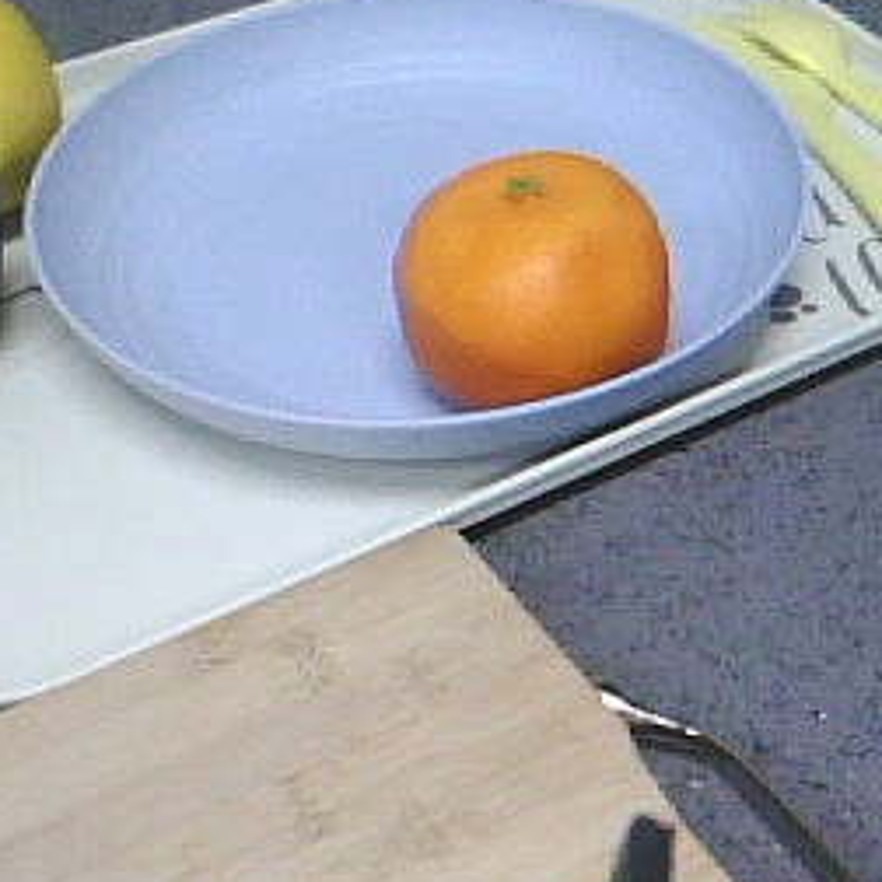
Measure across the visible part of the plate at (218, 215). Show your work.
Real size ≈ 21.7 cm
Edge pixels: (30, 240), (803, 207)
Size in the image = √((803 - 30)² + (240 - 207)²) = 774 px
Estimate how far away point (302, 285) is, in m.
0.516
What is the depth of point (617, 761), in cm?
37.5
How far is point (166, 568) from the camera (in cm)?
43.4
